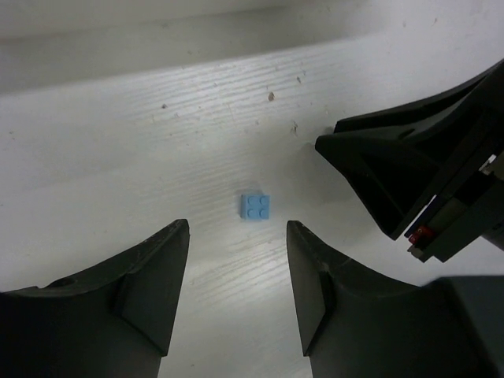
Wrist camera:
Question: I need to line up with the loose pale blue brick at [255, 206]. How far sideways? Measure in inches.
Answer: 0.3 inches to the right

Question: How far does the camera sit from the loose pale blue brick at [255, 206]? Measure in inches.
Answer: 7.8 inches

